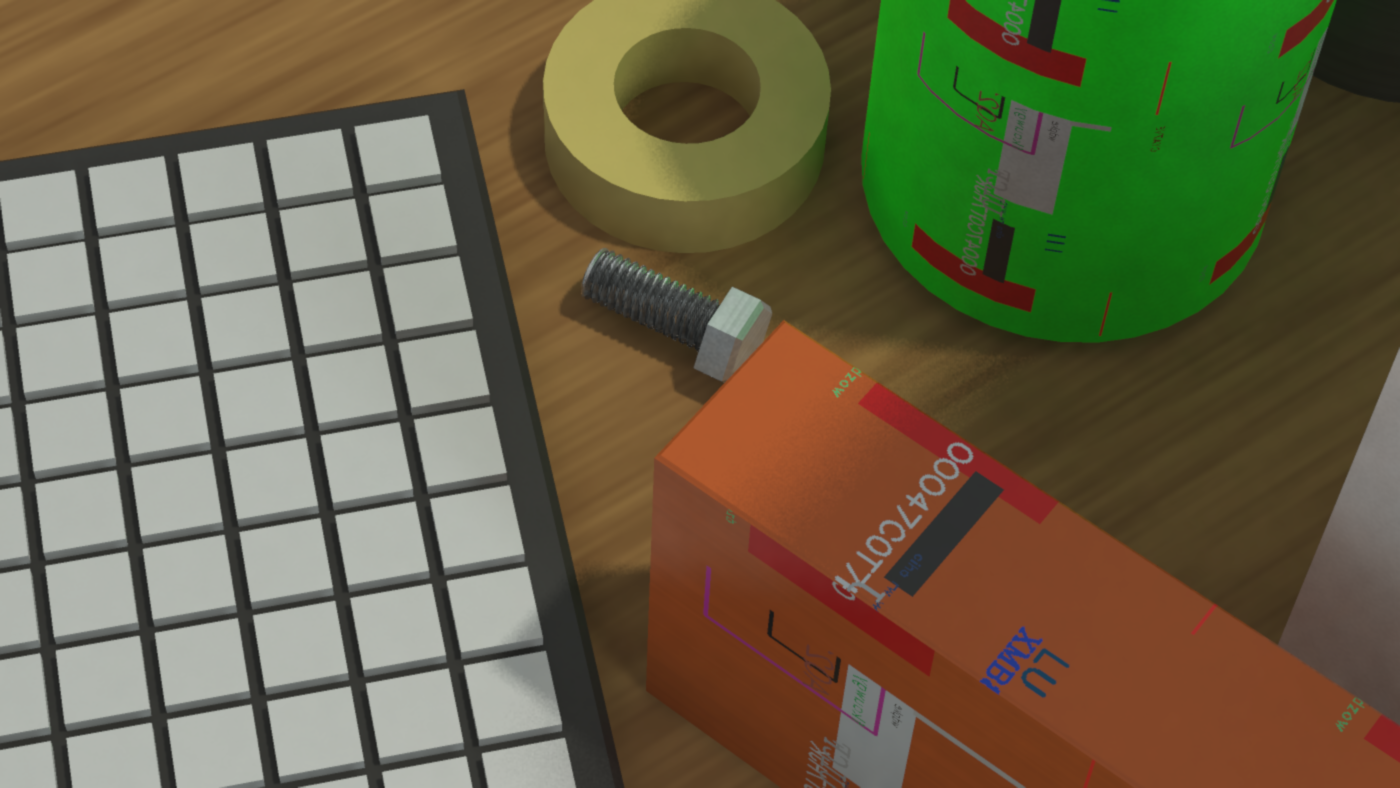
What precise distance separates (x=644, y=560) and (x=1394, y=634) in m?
0.154

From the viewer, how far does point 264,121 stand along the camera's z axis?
0.654m

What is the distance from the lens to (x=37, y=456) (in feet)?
1.979

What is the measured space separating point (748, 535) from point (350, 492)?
0.369 feet

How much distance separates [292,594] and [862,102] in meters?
0.181

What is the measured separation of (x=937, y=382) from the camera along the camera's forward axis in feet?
2.099

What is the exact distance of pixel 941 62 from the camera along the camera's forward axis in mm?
588

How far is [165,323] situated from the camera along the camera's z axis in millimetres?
621

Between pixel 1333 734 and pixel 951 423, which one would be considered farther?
pixel 951 423

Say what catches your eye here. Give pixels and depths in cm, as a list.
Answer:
- bolt (680, 312): 63.2 cm

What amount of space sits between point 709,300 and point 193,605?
0.416ft

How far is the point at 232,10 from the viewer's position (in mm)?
688

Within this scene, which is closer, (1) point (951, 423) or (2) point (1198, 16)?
(2) point (1198, 16)

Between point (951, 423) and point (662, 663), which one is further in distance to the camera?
point (951, 423)

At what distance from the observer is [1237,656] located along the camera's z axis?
505mm

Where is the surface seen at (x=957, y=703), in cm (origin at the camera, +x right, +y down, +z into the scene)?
(4.4, 5.2, 51.2)

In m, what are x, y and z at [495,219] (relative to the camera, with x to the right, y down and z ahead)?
(-0.045, -0.038, 0.659)

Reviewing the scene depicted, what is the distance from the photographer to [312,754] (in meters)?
0.570
